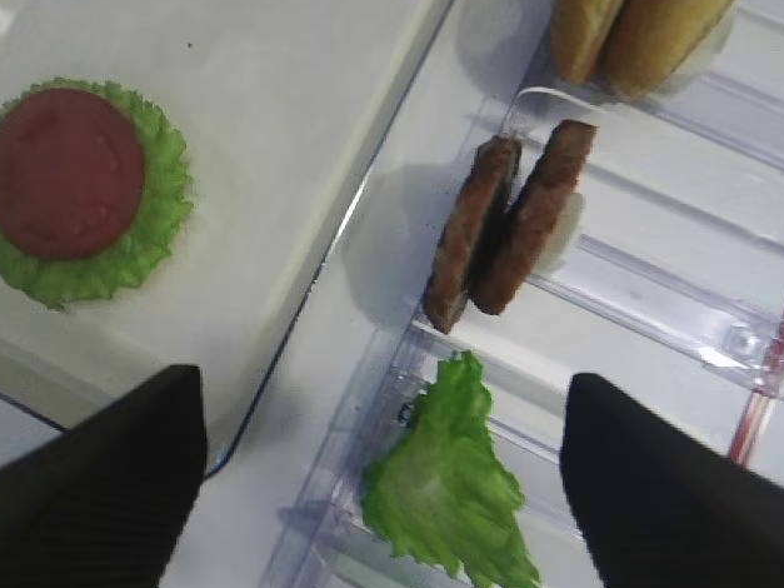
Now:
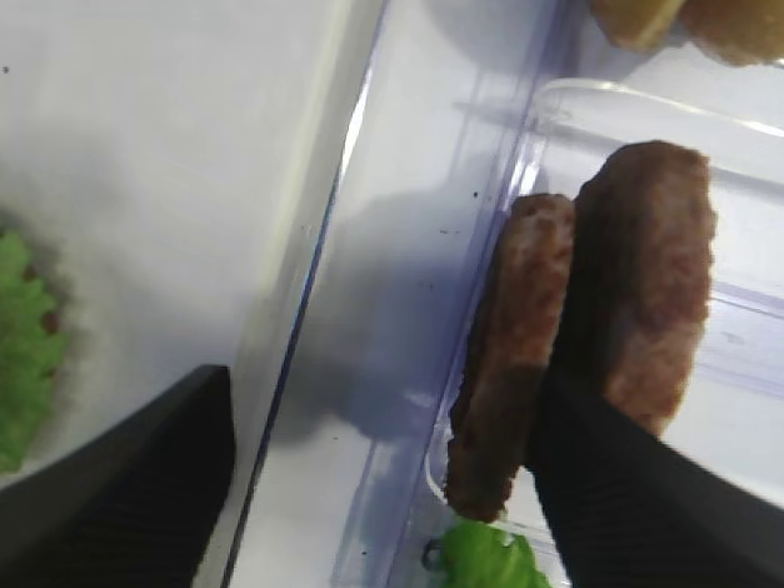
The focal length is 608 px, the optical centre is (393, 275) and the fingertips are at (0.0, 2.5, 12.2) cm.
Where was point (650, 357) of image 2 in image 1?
[544, 197]
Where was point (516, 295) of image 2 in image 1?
[479, 165]
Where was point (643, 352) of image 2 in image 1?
[541, 195]
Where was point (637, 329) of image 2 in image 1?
[539, 186]
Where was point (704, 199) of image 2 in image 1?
[588, 139]
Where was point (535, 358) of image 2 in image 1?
[484, 196]
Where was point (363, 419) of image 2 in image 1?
[372, 310]
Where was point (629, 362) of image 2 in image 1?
[533, 201]
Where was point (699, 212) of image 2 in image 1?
[583, 143]
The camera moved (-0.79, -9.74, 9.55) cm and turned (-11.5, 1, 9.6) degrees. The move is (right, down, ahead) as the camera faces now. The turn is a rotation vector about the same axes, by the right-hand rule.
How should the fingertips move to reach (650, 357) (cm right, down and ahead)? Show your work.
Same point in image 1: (544, 197)
Lens distortion: small
With the camera's turn undone = (544, 197) rotated by (11.5, -1, -9.6) degrees = (514, 44)
Shift in y = 44 − 357 = -313 px
Pixels from centre = 44 − 275 = -231 px
Depth = (focal length × move down − pixels from centre × move ahead) / shift = (608 × (-9.74) − (-231) × 9.55) / (-313) = (-5921.92 − (-2206.05)) / (-313) = -3715.87 / (-313) = 11.9 cm
Right of the camera = (x − centre x) × depth / focal length = (650 − 393) × 11.9 / 608 = 5.0 cm
Down from the camera = (y − centre y) × depth / focal length = (357 − 275) × 11.9 / 608 = 1.6 cm
From the fingertips = (right, down, depth) − fingertips = (5.0, 1.6, 11.9) − (0.0, 2.5, 12.2) = (5.0, -0.9, -0.3) cm
Between the fingers? no
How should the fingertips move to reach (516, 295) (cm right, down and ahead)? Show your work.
Same point in image 1: (479, 165)
Lens distortion: small
With the camera's turn undone = (479, 165) rotated by (11.5, -1, -9.6) degrees = (442, 20)
Shift in y = 20 − 295 = -275 px
Pixels from centre = 20 − 275 = -255 px
Depth = (focal length × move down − pixels from centre × move ahead) / shift = (608 × (-9.74) − (-255) × 9.55) / (-275) = (-5921.92 − (-2435.25)) / (-275) = -3486.67 / (-275) = 12.7 cm
Right of the camera = (x − centre x) × depth / focal length = (516 − 393) × 12.7 / 608 = 2.6 cm
Down from the camera = (y − centre y) × depth / focal length = (295 − 275) × 12.7 / 608 = 0.4 cm
From the fingertips = (right, down, depth) − fingertips = (2.6, 0.4, 12.7) − (0.0, 2.5, 12.2) = (2.6, -2.1, 0.5) cm
Between the fingers? no
